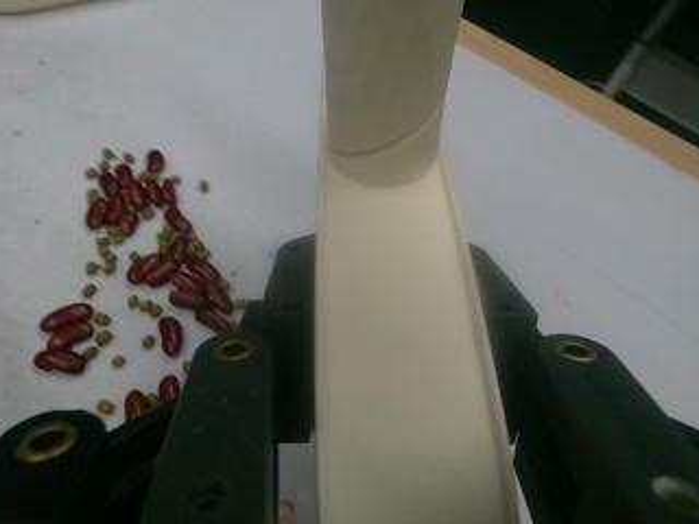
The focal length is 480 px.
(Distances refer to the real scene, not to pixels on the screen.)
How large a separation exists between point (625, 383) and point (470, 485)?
25 mm

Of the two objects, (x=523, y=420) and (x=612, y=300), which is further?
(x=612, y=300)

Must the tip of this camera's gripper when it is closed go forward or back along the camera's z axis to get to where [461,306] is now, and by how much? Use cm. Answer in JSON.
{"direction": "back", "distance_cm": 3.3}

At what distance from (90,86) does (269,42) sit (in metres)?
0.125

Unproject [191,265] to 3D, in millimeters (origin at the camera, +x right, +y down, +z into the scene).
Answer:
(-65, 1, 195)

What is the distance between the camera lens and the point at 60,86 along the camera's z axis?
251 mm

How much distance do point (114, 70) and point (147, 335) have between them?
17.8 cm

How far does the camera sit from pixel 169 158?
9.24 inches

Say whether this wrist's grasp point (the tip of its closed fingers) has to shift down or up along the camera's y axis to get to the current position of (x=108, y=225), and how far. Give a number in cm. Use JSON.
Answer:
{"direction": "up", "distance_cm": 2.2}

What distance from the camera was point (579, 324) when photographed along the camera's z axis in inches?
8.90

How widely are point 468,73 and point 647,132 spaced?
16.5cm

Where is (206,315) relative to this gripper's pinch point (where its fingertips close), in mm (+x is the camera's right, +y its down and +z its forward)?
(-62, 14, 70)

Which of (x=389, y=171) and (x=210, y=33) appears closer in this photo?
(x=389, y=171)

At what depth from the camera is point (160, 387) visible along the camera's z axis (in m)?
0.162

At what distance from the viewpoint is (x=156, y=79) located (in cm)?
27.3

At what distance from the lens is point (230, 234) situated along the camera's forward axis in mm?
212

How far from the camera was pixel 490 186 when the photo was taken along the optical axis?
27.8 centimetres

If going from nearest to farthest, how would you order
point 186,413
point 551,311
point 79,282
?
point 186,413 → point 79,282 → point 551,311

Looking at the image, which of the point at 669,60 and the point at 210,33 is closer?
the point at 210,33

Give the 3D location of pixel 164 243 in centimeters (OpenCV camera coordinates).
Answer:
(-7.8, -0.8, 19.9)

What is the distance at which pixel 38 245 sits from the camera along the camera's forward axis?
0.613ft

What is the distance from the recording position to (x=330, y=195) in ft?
0.318

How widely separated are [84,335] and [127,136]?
11.5cm

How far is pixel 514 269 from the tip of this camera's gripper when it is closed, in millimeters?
148

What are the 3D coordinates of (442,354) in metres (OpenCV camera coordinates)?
(0.015, 0.015, 0.075)

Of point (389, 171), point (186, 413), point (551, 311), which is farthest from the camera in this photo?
point (551, 311)

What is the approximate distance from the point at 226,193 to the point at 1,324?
0.106m
